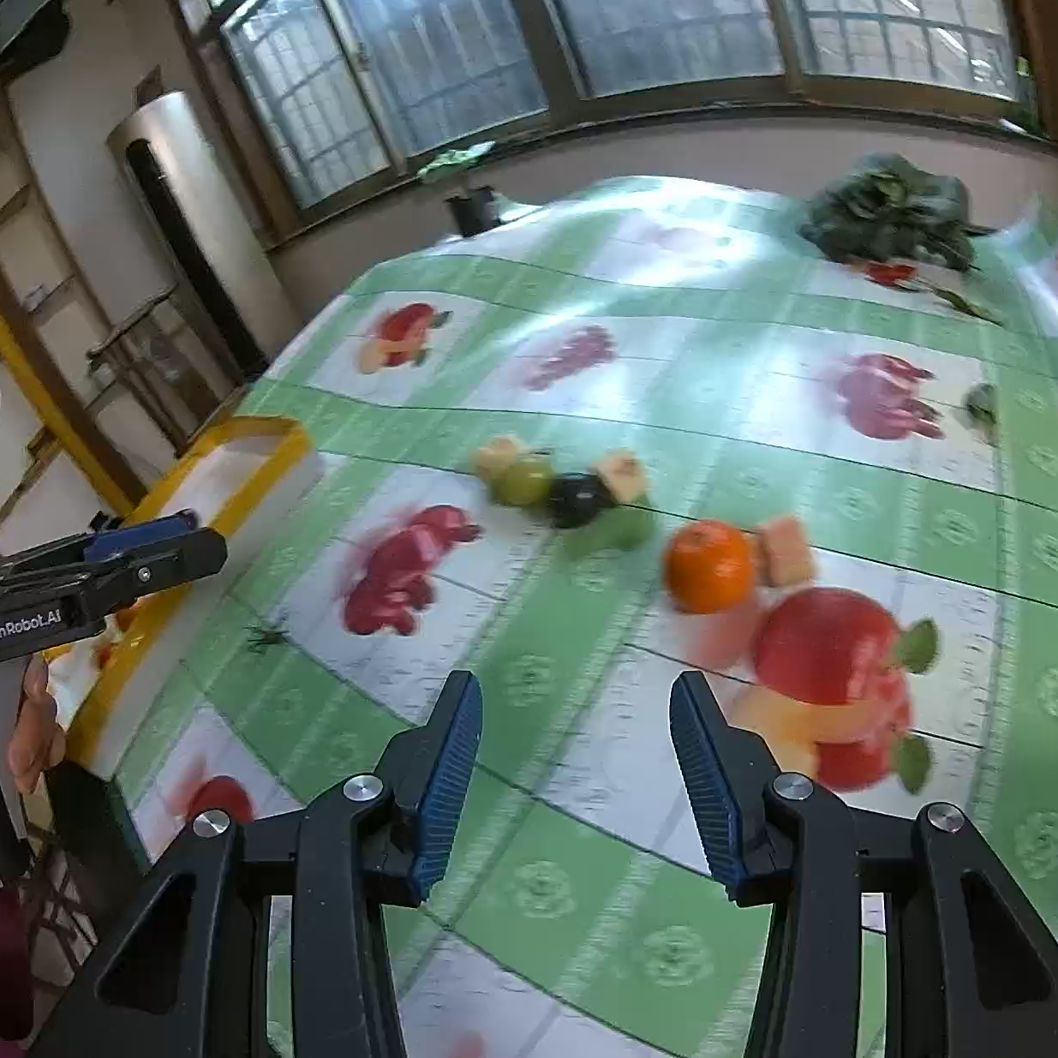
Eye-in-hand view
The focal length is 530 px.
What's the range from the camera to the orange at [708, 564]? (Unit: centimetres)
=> About 18.6 centimetres.
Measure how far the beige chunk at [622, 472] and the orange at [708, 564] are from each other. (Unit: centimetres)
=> About 7.0 centimetres.
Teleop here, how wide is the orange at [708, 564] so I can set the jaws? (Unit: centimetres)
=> About 3.3 centimetres.
